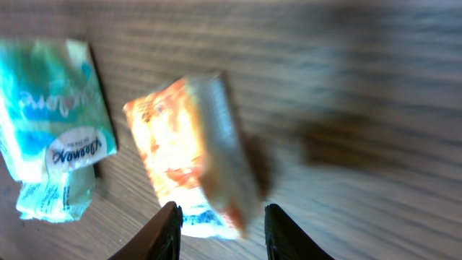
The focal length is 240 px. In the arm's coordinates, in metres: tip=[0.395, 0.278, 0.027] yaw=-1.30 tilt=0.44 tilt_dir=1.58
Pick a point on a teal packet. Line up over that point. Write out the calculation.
Teal packet: at (56, 133)
Where the gripper would land: (252, 180)
Offset right in the image ≈ -0.104 m
Offset up in the image ≈ 0.019 m
Image right, in the arm's axes = (cos(yaw), sin(yaw)) = (cos(-1.30), sin(-1.30)) = (0.267, -0.964)
Image up, in the arm's axes = (-sin(yaw), cos(yaw)) = (0.964, 0.267)
Move = offset right × image right + offset up × image up = -0.104 × (0.267, -0.964) + 0.019 × (0.964, 0.267) = (-0.009, 0.105) m
Goal = tip + move = (0.395, 0.278) + (-0.009, 0.105) = (0.386, 0.383) m
Distance to move = √((-0.009)² + 0.105²) = 0.105 m
Lined up to begin with (within 0.02 m)? 0.105 ≥ 0.02, so no
